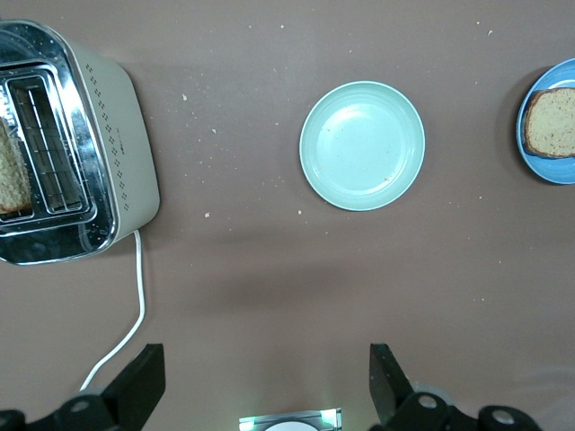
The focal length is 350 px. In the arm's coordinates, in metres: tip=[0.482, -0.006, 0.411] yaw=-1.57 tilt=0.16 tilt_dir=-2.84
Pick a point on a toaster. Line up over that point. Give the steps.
Toaster: at (78, 174)
Where the gripper would land: (271, 198)
Gap right in the image ≈ -0.203 m
Gap up in the image ≈ 0.064 m
Image right, in the arm's axes = (cos(yaw), sin(yaw)) = (cos(-1.57), sin(-1.57)) = (0.001, -1.000)
Image up, in the arm's axes = (-sin(yaw), cos(yaw)) = (1.000, 0.001)
Move = gap right × image right + gap up × image up = -0.203 × (0.001, -1.000) + 0.064 × (1.000, 0.001) = (0.064, 0.203) m
New position = tip + move = (0.482, -0.006) + (0.064, 0.203) = (0.546, 0.197) m
Length of the move = √(0.064² + 0.203²) = 0.213 m
Lined up before moving (within 0.02 m)? 0.213 ≥ 0.02, so no
